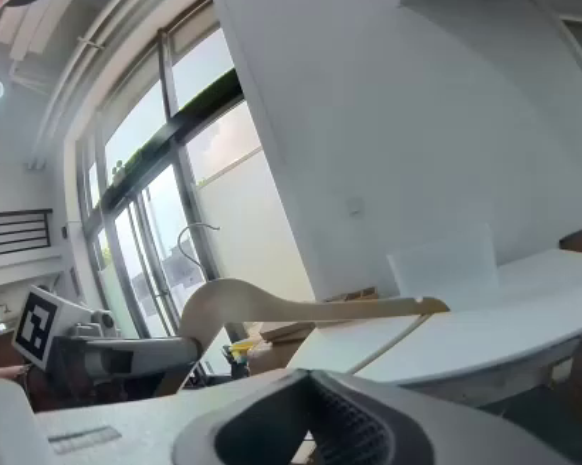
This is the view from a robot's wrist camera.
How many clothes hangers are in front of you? There is one clothes hanger.
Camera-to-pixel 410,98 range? 0.99 m
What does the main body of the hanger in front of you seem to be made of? It seems to be made of light-coloured wood.
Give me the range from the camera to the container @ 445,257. 0.60 m
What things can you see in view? I can see a clothes hanger, white tabletops, a translucent bin, cardboard boxes, tall windows, a robotic device with a black-and-white marker, and part of my gripper.
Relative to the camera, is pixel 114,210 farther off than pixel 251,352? Yes
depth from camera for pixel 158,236 2.18 m
